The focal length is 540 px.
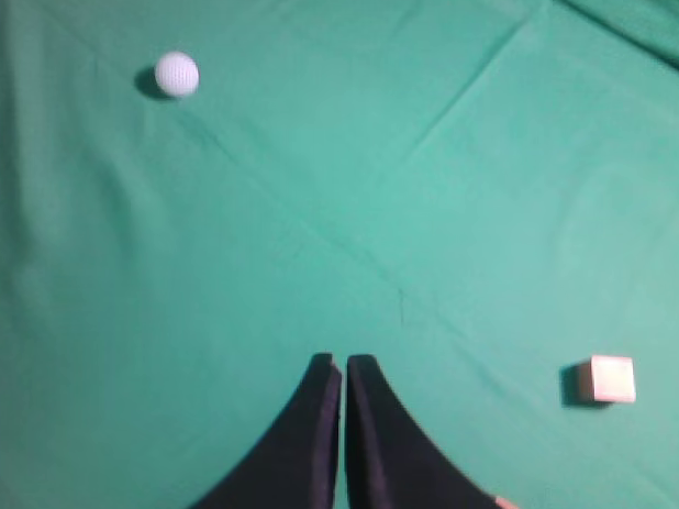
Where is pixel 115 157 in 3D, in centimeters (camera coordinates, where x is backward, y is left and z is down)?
(-53.7, 22.2, -9.6)

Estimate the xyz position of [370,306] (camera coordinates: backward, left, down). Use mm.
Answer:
(-473, -27, 45)

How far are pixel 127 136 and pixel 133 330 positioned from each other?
0.660 ft

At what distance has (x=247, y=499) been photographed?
66 mm

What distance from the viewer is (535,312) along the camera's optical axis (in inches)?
18.25

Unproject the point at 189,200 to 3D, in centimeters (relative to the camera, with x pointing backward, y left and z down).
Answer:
(-51.7, 14.4, -5.2)

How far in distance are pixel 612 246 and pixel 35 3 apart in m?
0.667

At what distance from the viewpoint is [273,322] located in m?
0.472

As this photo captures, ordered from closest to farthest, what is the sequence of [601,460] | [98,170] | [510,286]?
[601,460] → [510,286] → [98,170]

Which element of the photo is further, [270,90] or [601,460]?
[270,90]

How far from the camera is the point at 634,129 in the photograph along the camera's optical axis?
0.518m

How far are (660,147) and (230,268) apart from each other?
420 millimetres

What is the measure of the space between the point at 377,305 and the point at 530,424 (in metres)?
0.153

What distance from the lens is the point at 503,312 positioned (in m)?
0.465

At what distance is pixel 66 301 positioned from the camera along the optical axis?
19.14 inches

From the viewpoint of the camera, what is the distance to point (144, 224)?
509 millimetres

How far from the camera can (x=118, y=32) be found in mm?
595

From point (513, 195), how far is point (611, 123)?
12.6 centimetres

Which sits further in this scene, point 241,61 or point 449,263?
point 241,61

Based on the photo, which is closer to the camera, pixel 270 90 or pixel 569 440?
pixel 569 440

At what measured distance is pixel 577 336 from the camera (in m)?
0.455

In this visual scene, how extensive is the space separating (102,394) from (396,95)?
0.388 meters

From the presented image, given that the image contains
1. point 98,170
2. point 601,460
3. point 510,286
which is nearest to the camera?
point 601,460
